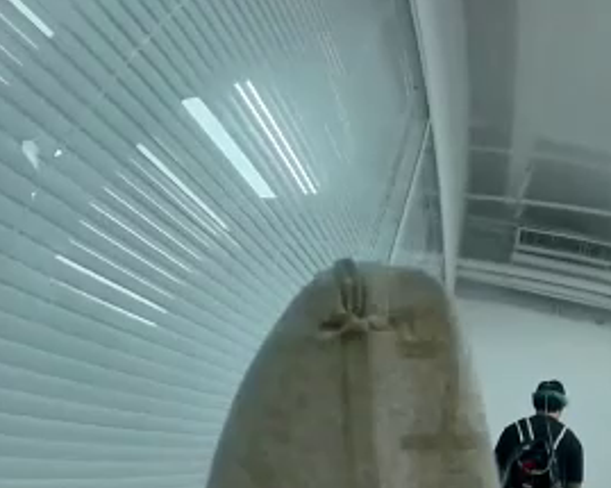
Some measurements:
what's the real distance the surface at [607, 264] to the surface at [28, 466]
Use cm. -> 359.3 centimeters.
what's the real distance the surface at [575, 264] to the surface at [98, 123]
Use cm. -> 346.2 centimeters.
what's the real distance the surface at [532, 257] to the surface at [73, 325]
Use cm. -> 337.4 centimeters.
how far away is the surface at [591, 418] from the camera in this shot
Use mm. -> 2394 millimeters.
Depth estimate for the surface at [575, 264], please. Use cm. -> 260.7 centimeters.
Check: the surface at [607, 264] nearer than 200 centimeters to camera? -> No.
